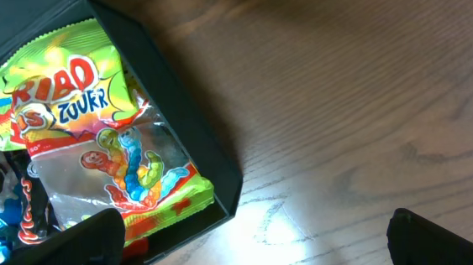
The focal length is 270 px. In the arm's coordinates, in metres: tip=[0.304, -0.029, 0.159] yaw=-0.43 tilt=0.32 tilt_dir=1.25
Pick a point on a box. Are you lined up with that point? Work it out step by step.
Box: at (34, 7)
Where the gripper would land: (261, 148)
Error right in the picture ≈ -0.151 m
Error up in the picture ≈ 0.107 m
Picture right, in the arm's axes = (cos(yaw), sin(yaw)) = (cos(-0.43), sin(-0.43)) = (0.909, -0.417)
Picture up, in the arm's axes = (-sin(yaw), cos(yaw)) = (0.417, 0.909)
Move = error right · picture right + error up · picture up = -0.151 · (0.909, -0.417) + 0.107 · (0.417, 0.909) = (-0.093, 0.160) m
Goal = tip + move = (0.304, -0.029) + (-0.093, 0.160) = (0.211, 0.131) m
Distance to move = √((-0.093)² + 0.160²) = 0.185 m
Lined up (within 0.02 m)? 0.185 ≥ 0.02, so no
